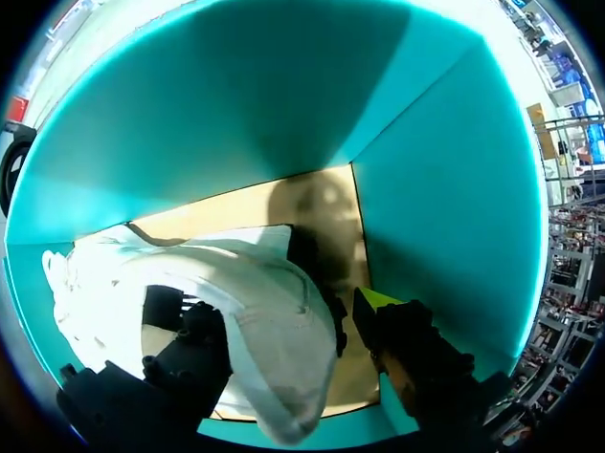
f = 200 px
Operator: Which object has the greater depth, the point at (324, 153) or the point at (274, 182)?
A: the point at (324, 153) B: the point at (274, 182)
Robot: B
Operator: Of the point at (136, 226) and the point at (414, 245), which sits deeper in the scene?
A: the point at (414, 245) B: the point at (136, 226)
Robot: B
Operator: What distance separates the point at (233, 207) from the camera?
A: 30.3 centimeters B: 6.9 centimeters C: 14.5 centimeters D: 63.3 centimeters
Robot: C
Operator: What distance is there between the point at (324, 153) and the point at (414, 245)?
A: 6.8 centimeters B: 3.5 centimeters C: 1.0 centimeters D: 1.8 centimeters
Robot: A
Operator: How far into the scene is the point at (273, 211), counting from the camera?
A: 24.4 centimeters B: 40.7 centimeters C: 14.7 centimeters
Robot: C
